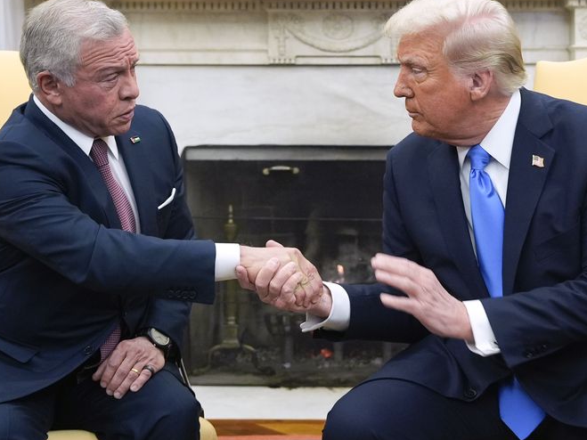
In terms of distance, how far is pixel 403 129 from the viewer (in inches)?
155

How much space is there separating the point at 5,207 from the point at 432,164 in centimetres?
83

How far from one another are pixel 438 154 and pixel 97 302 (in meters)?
0.74

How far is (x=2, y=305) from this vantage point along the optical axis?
6.56 feet

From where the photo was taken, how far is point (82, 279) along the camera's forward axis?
1898 millimetres

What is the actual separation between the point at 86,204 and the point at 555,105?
3.11 feet

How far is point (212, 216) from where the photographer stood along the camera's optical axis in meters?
4.03

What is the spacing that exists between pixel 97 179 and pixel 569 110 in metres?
0.94

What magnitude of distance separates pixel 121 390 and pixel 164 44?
224 centimetres

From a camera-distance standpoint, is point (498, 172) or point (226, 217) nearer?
point (498, 172)

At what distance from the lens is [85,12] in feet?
6.58

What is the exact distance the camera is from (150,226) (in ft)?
7.02

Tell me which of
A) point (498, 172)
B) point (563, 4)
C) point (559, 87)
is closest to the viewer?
point (498, 172)

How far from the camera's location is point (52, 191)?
77.3 inches

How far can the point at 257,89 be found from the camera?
156 inches

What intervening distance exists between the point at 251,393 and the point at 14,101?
183cm

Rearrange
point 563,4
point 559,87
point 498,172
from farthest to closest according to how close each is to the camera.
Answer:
1. point 563,4
2. point 559,87
3. point 498,172

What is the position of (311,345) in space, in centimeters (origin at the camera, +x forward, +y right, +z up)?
(406, 7, -49)

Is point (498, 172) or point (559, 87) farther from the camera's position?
point (559, 87)

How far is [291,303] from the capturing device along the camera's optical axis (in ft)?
6.61

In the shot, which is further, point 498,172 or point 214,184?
point 214,184

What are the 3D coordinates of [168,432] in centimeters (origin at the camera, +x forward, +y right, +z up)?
(188, -23, -38)

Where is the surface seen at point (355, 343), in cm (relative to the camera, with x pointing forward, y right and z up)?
(408, 25, -49)
